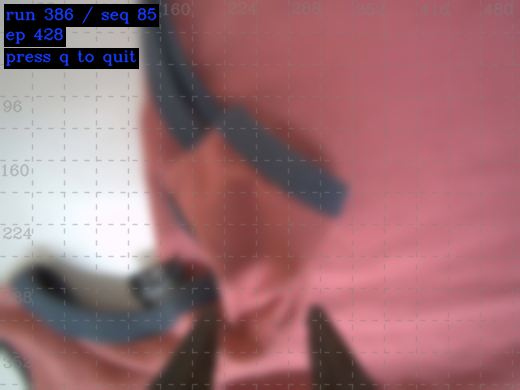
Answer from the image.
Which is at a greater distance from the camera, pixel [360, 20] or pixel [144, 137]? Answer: pixel [144, 137]
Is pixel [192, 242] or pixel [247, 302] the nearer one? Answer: pixel [247, 302]
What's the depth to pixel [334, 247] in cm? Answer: 13.5
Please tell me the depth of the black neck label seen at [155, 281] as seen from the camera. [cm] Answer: 14.5
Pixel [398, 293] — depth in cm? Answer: 13.5
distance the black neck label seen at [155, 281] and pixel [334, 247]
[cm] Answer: 11.8
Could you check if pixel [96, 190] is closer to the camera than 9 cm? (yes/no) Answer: no
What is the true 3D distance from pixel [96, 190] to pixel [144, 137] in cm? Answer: 5.1
